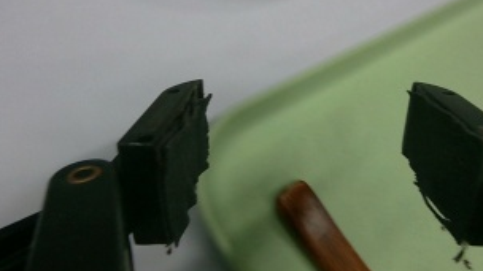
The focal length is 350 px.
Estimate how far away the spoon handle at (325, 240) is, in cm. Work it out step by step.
True span ≈ 1.3 cm
Opposite edges: (309, 252), (338, 231)
Span in pixels = sqrt((338 - 309)^2 + (252 - 231)^2) = 36 px
Distance from the camera = focal length * true span / span in pixels = 350 * 1.3 / 36 = 12.6 cm
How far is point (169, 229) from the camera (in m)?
0.072
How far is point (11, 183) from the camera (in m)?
0.121
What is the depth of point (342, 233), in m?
0.126
